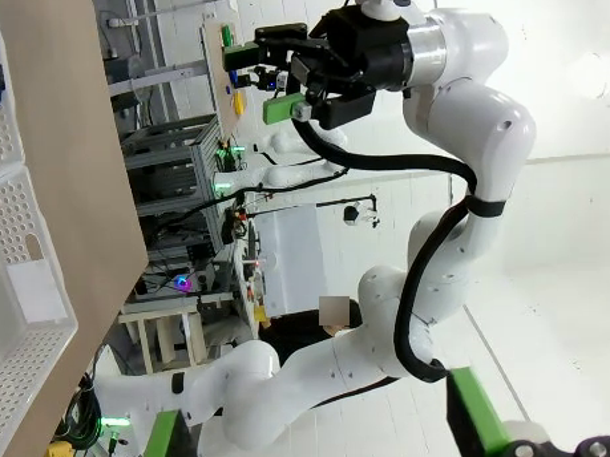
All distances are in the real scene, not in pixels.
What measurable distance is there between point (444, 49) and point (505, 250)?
4450 millimetres

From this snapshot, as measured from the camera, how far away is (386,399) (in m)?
3.48

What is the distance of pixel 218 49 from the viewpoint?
92.13 inches

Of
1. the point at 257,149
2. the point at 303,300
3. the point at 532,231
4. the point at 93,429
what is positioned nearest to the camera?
the point at 93,429

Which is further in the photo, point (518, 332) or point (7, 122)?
point (518, 332)

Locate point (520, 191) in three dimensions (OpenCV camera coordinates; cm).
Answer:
(204.0, -36.8, 427.4)

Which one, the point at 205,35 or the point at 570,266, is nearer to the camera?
the point at 205,35

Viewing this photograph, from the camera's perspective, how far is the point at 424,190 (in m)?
4.34

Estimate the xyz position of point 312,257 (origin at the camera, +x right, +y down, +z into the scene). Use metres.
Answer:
(0.043, 0.152, 2.582)

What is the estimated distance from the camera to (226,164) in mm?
2821

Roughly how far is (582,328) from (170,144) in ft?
11.54

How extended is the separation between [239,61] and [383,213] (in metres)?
3.95

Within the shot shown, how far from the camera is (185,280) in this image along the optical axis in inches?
109.47

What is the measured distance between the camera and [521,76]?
3860 mm

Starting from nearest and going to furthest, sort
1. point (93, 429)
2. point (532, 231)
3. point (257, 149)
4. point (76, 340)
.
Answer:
1. point (76, 340)
2. point (93, 429)
3. point (257, 149)
4. point (532, 231)

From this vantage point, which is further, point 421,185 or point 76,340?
point 421,185

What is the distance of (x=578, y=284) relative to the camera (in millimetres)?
4144

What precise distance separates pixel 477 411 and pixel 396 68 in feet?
1.37

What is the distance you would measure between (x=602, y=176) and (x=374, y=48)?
15.346 ft

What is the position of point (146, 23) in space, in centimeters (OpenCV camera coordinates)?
(-135.5, -179.1, 377.5)

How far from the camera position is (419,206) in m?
4.40

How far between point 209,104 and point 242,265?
2357 mm

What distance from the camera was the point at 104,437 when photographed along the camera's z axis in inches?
33.39
